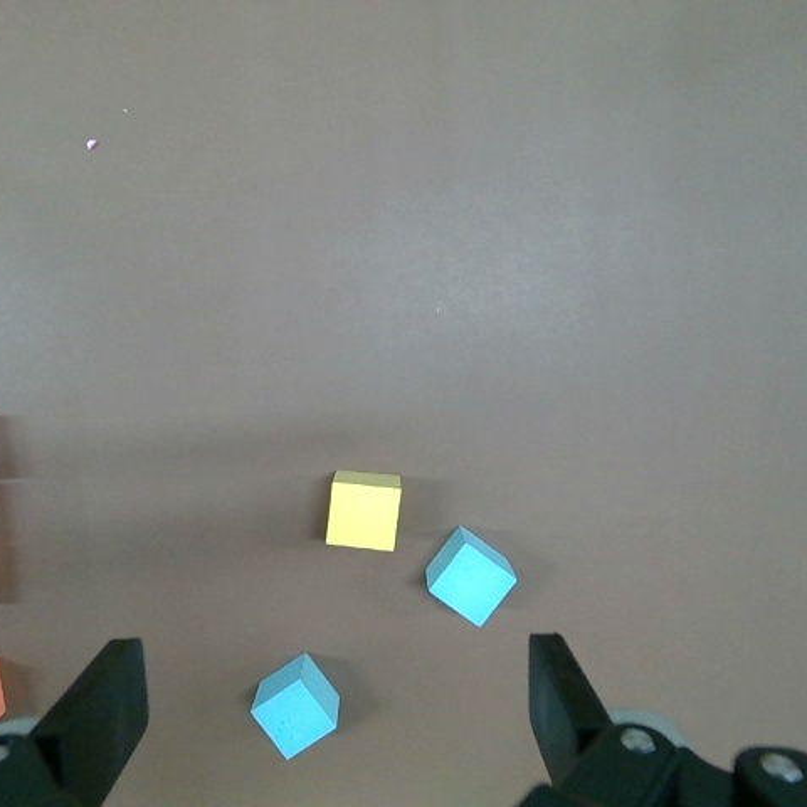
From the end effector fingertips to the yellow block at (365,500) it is 0.43 m.
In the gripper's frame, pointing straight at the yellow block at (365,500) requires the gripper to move down.
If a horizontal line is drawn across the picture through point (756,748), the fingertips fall above it.
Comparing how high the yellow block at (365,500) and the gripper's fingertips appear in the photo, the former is higher.
